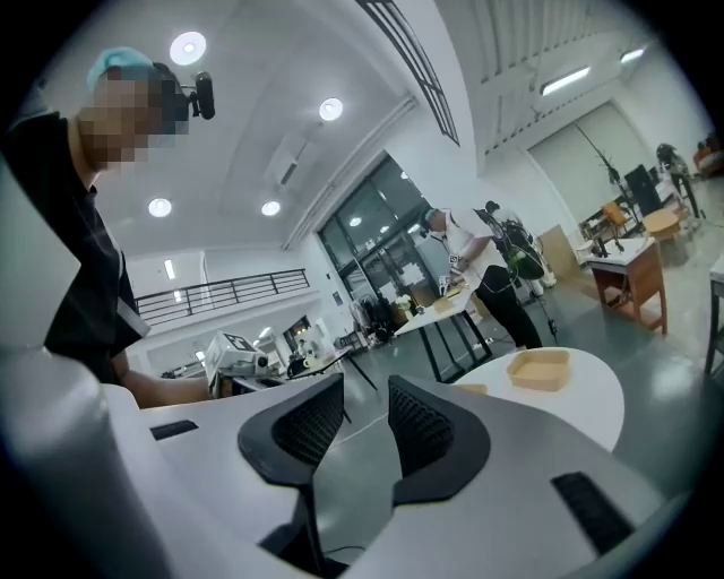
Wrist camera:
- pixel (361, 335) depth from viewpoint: 506 cm
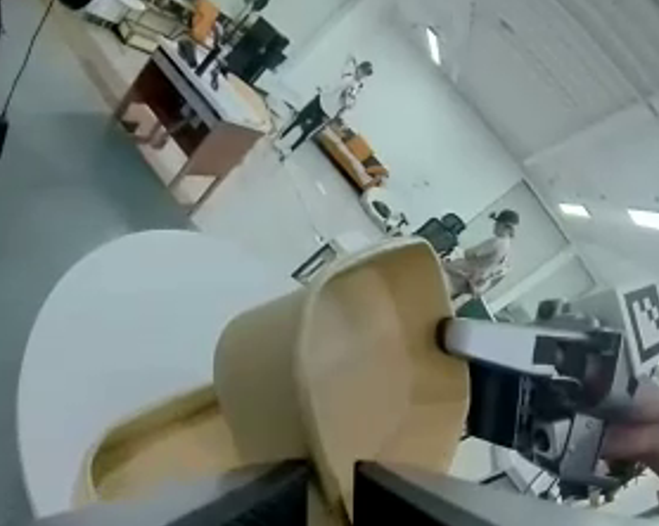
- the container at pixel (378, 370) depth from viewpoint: 19 cm
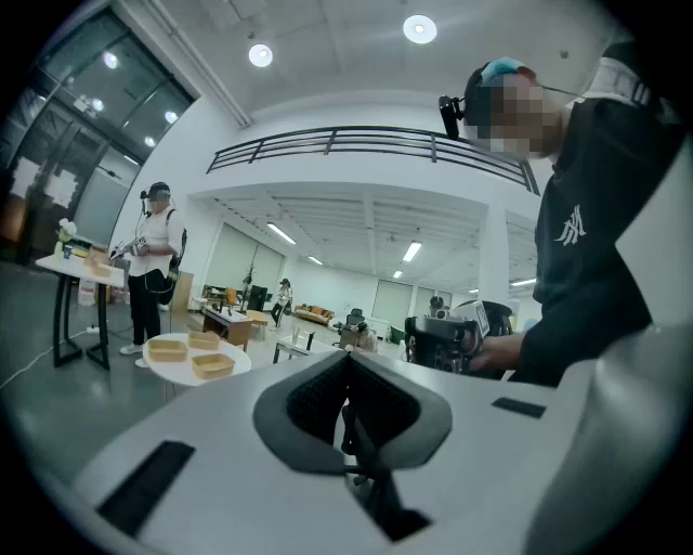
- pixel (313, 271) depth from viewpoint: 642 cm
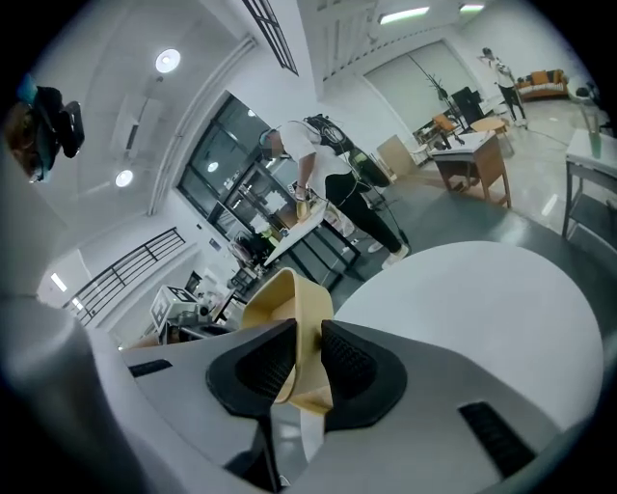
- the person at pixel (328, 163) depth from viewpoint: 94 cm
